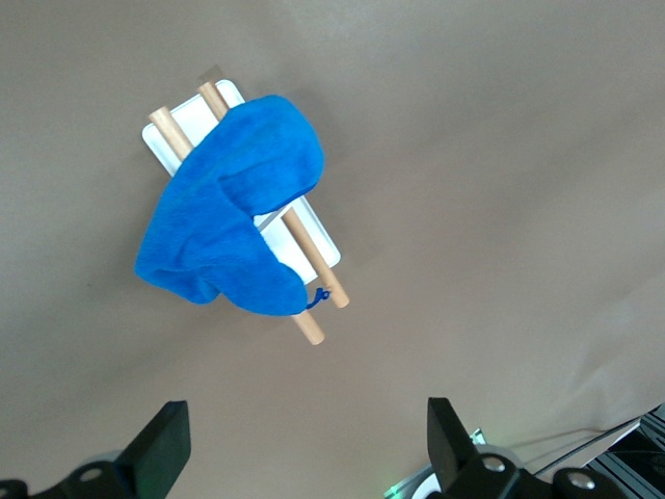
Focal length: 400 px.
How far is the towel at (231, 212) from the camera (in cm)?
32.7
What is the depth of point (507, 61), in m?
0.498
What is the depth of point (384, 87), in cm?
46.2
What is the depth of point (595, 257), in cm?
63.7
